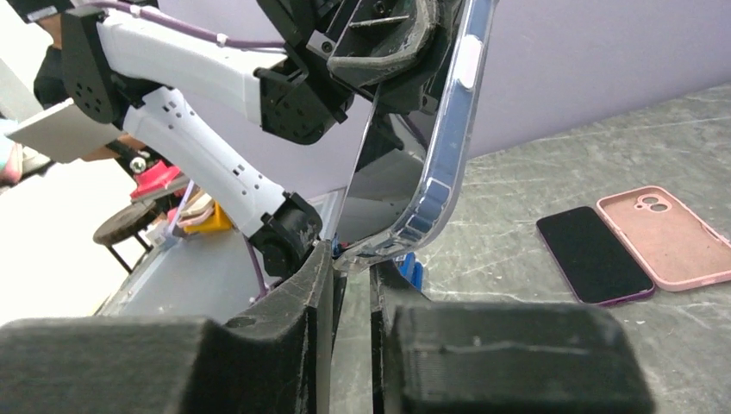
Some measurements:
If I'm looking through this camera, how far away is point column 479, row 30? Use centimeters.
It's roughly 11.2 cm from the lens.
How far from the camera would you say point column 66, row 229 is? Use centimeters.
Roughly 223.2 cm from the viewpoint.
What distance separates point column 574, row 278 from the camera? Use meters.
Maybe 0.400 m.
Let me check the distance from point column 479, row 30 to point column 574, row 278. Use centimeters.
Close to 36.6 cm.
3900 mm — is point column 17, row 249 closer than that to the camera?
Yes.
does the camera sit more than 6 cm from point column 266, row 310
Yes.
